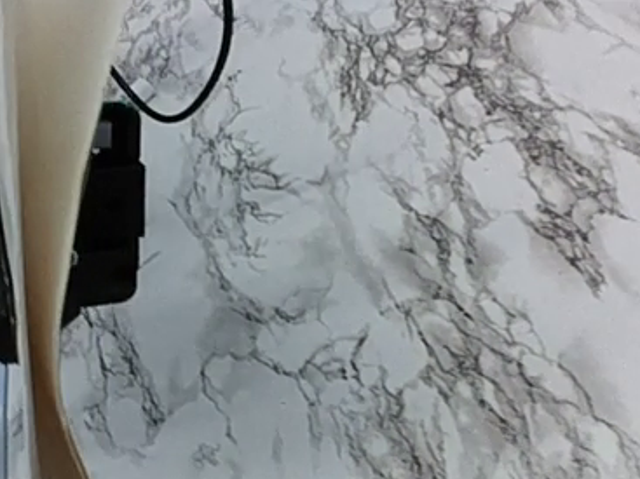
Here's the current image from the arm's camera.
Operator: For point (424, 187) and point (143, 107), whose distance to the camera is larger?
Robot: point (143, 107)
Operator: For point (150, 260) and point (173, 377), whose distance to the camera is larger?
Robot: point (150, 260)
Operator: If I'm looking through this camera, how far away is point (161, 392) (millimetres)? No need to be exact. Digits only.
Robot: 346
